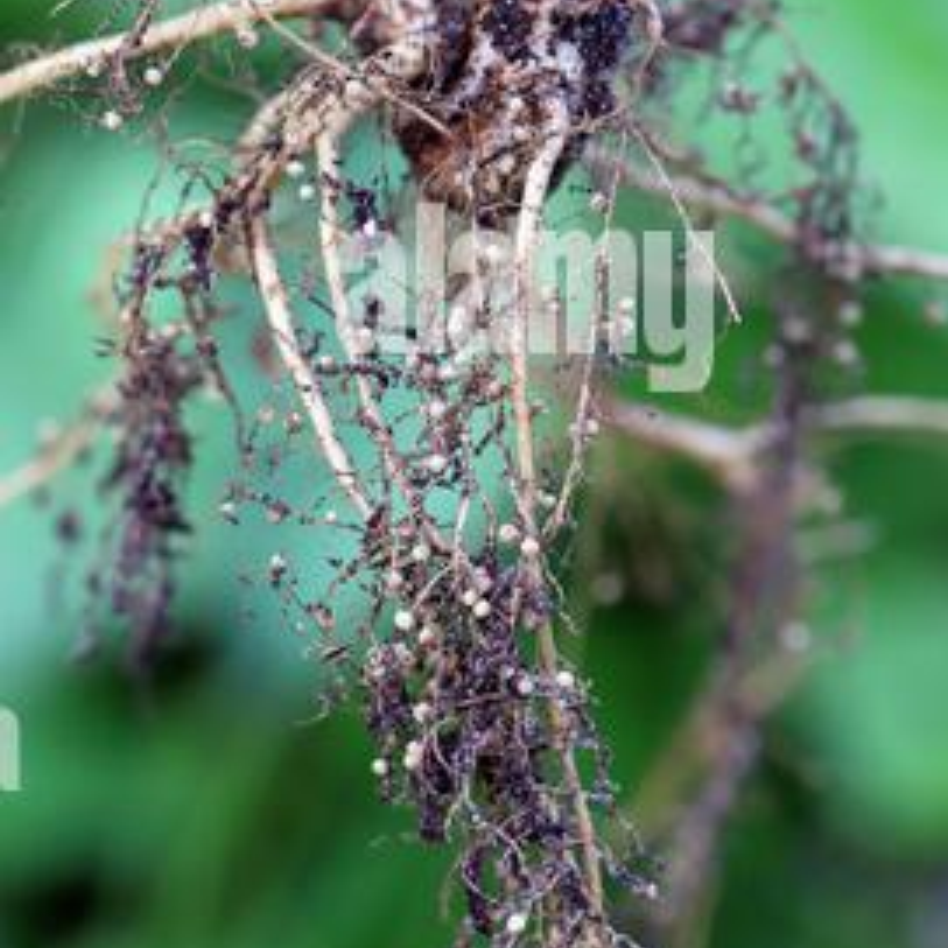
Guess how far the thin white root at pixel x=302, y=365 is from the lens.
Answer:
Approximately 15 centimeters
